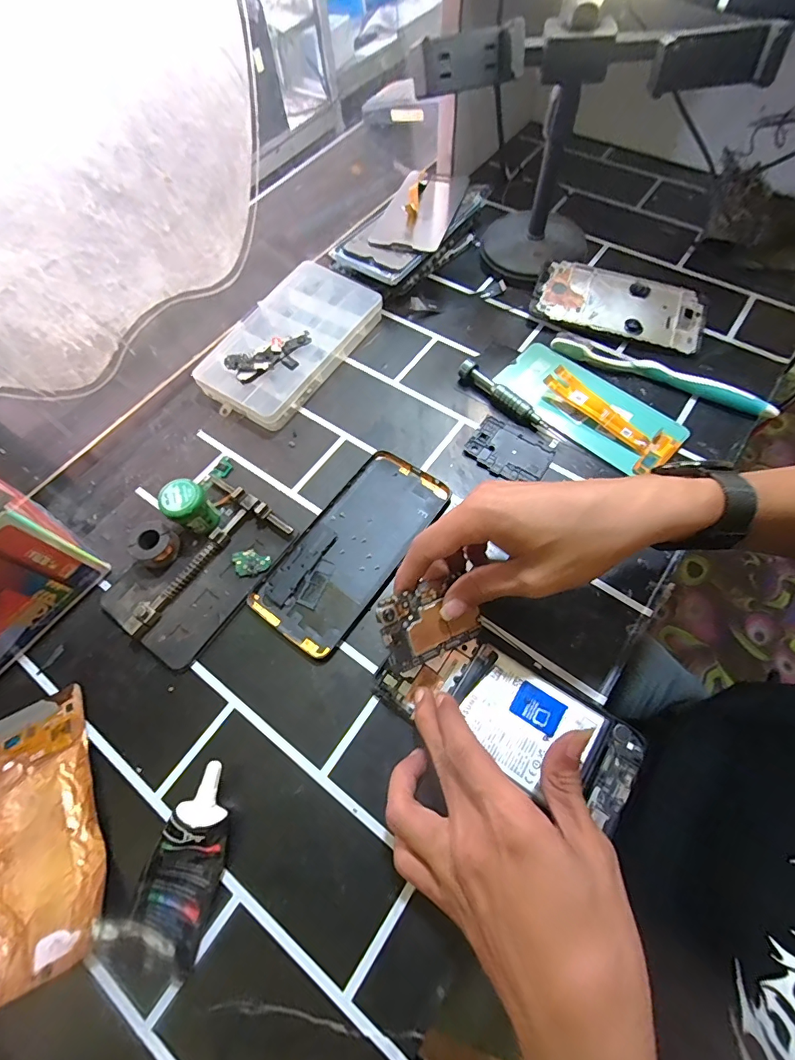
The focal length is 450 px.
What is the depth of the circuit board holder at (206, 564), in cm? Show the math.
Opposite edges: (251, 493), (130, 637)
Real span across the line of sight ≈ 13.9 cm
Apparent span = sqrt((251 - 130)^2 + (637 - 493)^2) = 188 px
Distance from the camera = focal length * real span / apparent span = 450 * 13.9 / 188 = 33.3 cm
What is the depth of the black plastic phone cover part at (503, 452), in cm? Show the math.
Opposite edges: (471, 435), (547, 470)
Real span across the line of sight ≈ 6.9 cm
Apparent span = sqrt((547 - 471)^2 + (470 - 435)^2) = 84 px
Distance from the camera = focal length * real span / apparent span = 450 * 6.9 / 84 = 37.0 cm
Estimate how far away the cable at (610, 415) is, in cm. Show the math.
Opposite edges: (544, 378), (671, 459)
Real span across the line of sight ≈ 12.5 cm
Apparent span = sqrt((671 - 544)^2 + (459 - 378)^2) = 151 px
Distance from the camera = focal length * real span / apparent span = 450 * 12.5 / 151 = 37.3 cm
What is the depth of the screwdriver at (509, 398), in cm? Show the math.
Opposite edges: (461, 364), (550, 435)
Real span across the line of sight ≈ 9.8 cm
Apparent span = sqrt((550 - 461)^2 + (435 - 364)^2) = 114 px
Distance from the camera = focal length * real span / apparent span = 450 * 9.8 / 114 = 38.7 cm
